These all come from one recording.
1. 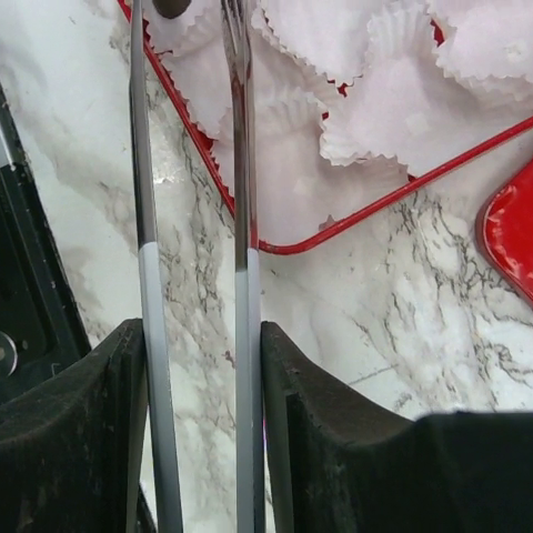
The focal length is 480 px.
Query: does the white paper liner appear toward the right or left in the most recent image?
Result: right
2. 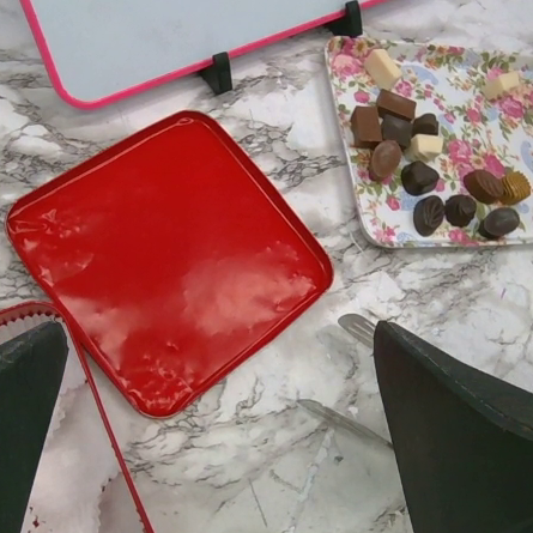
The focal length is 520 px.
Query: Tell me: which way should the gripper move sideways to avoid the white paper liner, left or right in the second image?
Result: right
